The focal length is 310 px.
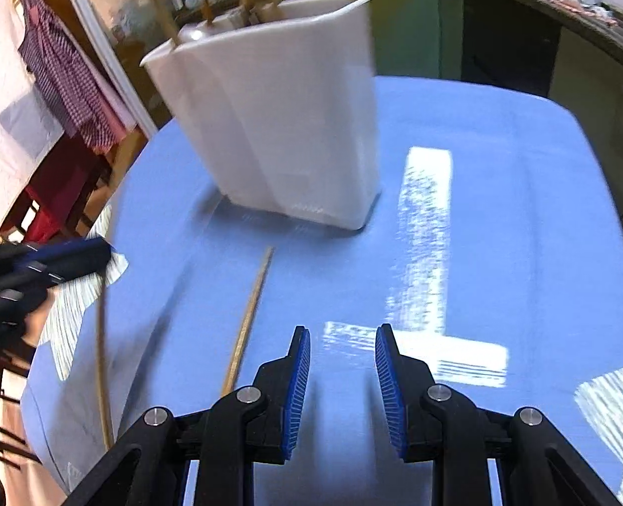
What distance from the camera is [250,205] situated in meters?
0.27

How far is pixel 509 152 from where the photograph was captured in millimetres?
241

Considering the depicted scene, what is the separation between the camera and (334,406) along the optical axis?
166 millimetres

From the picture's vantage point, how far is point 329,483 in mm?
141

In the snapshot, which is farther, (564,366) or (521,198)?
(521,198)

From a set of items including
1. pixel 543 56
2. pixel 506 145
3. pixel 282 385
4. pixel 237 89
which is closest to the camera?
pixel 282 385

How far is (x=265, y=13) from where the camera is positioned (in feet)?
0.48

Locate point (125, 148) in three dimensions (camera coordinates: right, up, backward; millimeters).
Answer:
(-774, 431, -1051)

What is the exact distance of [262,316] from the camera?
0.21 metres

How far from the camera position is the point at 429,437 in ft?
0.20

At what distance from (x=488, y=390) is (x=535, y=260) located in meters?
0.10

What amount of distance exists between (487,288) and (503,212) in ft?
0.24

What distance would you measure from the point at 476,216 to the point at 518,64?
89.0 cm

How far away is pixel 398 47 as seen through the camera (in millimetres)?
1270

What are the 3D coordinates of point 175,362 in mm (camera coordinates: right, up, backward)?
(-105, -81, -206)

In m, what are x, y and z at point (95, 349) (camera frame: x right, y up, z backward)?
(-0.210, -0.089, -0.231)

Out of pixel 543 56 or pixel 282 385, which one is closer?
pixel 282 385

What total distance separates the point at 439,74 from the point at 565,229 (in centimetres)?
162.9

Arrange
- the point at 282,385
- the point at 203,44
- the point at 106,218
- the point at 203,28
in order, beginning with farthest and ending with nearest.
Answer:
the point at 106,218, the point at 203,28, the point at 203,44, the point at 282,385

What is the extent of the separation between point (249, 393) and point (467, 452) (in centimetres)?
6.0

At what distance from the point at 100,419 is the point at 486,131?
458 millimetres

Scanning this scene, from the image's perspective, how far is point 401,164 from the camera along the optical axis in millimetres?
259

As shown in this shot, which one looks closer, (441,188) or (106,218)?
(441,188)
